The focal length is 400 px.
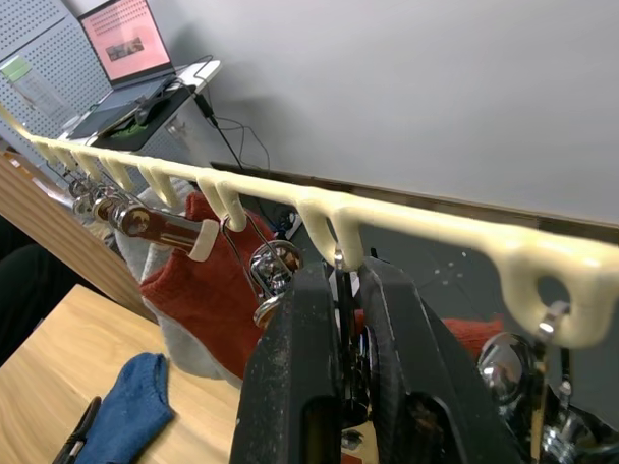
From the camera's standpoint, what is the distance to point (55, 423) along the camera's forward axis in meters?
0.415

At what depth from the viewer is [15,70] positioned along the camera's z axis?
1341 mm

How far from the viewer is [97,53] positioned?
133.7 centimetres

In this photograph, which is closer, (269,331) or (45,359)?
(269,331)

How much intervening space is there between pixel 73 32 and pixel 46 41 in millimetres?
105

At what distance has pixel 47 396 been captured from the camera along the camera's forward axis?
1.473ft

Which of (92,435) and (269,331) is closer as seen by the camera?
(269,331)

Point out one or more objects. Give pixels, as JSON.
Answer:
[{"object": "metal clip", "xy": [345, 344]}]

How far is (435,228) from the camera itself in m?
0.076

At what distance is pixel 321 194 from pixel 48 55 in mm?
1726

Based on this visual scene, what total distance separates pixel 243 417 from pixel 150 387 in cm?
37.8

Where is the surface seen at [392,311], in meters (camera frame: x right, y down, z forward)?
(0.015, 0.015, 0.072)

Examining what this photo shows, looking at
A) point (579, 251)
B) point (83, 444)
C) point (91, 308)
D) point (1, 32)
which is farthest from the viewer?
point (1, 32)

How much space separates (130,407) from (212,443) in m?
0.104

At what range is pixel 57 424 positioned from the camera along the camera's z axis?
0.412 meters

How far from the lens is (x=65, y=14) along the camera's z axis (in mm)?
1421

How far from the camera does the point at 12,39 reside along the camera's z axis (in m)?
1.324

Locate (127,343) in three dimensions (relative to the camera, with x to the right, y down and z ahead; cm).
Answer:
(-20.8, 12.8, 45.3)
